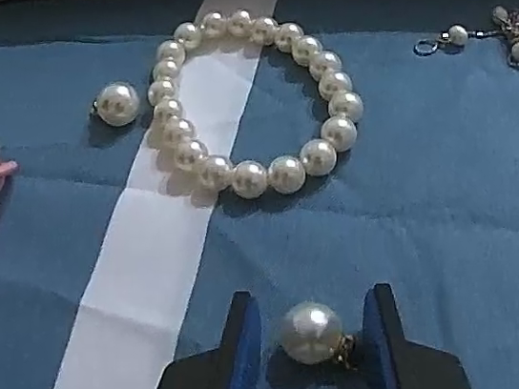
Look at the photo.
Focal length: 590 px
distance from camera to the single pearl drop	12 cm.
